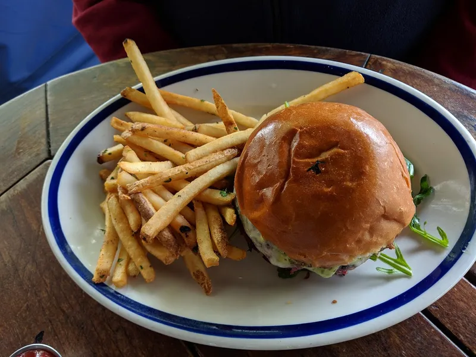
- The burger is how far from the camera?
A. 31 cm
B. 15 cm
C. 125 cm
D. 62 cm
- A.
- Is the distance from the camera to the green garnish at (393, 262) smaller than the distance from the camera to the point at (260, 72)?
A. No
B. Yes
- B.
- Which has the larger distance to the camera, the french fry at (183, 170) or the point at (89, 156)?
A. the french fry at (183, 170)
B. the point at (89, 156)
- B.
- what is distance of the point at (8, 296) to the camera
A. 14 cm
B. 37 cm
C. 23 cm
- B.
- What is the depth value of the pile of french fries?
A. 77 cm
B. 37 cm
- B.
